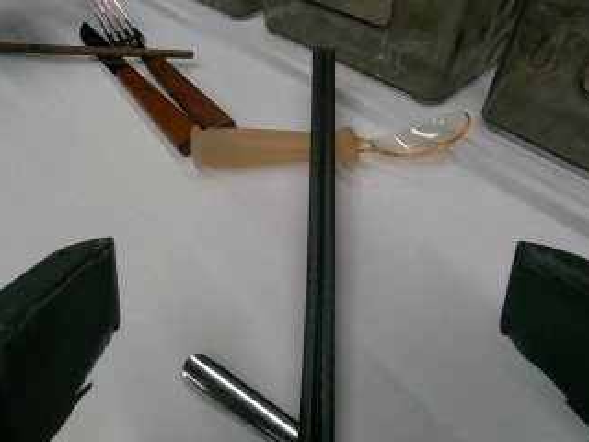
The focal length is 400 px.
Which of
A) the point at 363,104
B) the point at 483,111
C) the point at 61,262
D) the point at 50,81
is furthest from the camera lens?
the point at 50,81

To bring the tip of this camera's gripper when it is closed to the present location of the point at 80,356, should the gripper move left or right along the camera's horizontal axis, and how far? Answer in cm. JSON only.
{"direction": "left", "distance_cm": 4.0}

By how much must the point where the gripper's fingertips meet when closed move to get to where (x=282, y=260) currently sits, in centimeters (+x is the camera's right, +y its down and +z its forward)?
(-0.6, 0.7, 4.7)

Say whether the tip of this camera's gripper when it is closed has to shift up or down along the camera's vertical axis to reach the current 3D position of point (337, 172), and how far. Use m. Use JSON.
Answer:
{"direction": "up", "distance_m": 0.032}

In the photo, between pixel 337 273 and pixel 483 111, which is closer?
pixel 337 273

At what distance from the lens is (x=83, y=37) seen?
29.8cm

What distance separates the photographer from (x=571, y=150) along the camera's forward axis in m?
0.177

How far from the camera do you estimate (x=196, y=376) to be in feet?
0.425

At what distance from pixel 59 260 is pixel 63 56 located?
28.5 cm

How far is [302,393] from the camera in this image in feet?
0.406

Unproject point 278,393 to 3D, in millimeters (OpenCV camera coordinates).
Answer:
(-5, 55, 127)

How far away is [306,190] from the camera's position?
184 millimetres

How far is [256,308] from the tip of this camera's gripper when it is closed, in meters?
0.044

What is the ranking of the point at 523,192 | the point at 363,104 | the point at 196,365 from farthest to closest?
1. the point at 363,104
2. the point at 523,192
3. the point at 196,365

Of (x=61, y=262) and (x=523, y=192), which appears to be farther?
(x=523, y=192)

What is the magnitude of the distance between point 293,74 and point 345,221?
122mm

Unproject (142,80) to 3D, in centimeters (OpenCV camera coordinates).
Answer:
(-9.4, -8.7, 24.2)

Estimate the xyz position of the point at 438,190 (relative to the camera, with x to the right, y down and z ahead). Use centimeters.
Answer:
(6.3, -1.3, 17.9)

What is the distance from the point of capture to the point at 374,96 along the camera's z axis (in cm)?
22.7

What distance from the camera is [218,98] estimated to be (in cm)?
23.7

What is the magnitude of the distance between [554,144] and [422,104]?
66 millimetres

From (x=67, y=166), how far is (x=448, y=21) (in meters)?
0.203

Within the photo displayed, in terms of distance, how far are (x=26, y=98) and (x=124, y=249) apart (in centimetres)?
16.6

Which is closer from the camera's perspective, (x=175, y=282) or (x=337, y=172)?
(x=175, y=282)

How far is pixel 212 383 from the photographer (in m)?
0.127

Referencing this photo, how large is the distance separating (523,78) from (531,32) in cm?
1.9

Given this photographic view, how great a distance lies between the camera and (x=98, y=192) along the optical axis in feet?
0.627
